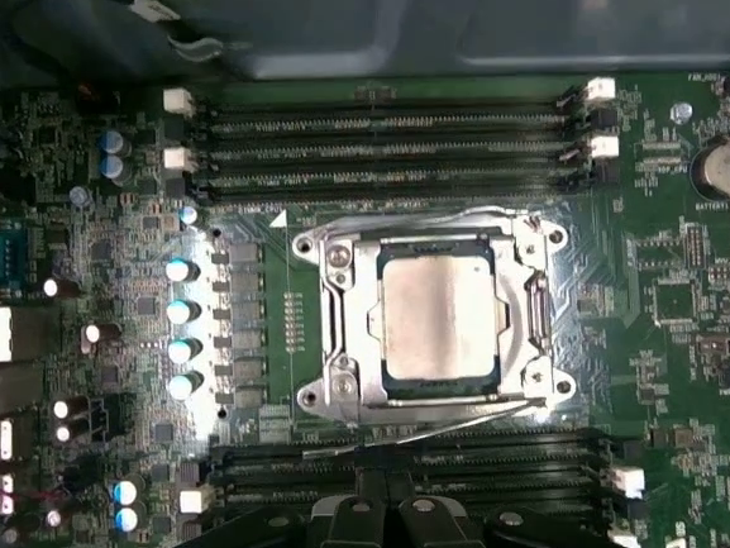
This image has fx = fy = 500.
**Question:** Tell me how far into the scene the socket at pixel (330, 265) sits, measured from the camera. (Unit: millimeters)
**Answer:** Roughly 182 mm.

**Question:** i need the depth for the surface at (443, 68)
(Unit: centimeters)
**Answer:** It's 19.0 cm away.

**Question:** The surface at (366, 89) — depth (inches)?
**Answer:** Roughly 7.5 in from the viewpoint.

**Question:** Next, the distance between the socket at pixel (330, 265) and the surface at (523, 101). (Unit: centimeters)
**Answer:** It comes to 9.5 cm.

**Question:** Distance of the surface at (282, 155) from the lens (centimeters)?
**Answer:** 18.8 cm from the camera.

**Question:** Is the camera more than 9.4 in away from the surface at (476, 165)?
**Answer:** no

